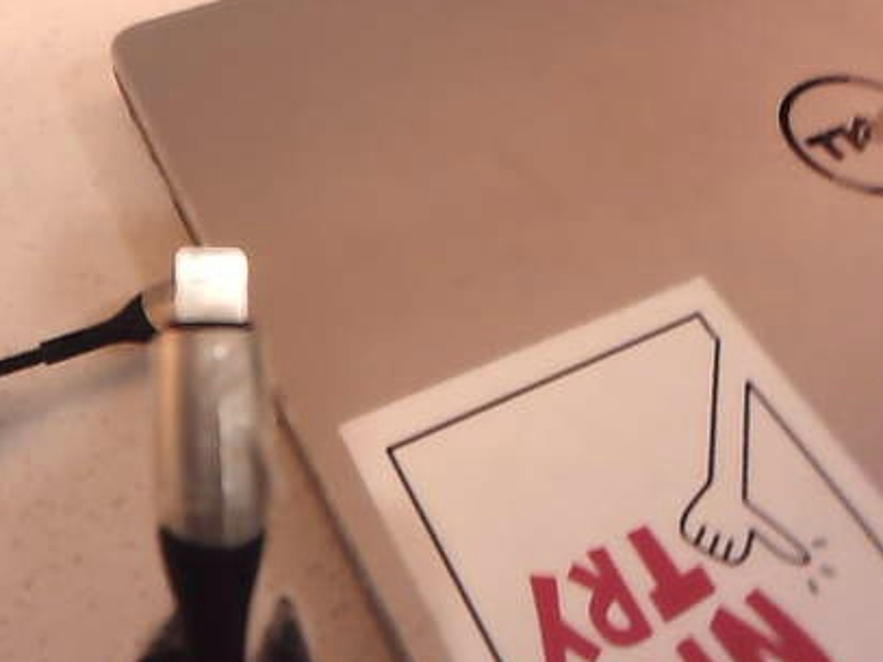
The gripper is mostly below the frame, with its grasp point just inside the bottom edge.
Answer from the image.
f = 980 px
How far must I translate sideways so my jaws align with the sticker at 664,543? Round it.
3 inches to the right
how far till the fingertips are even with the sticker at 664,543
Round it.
3 inches
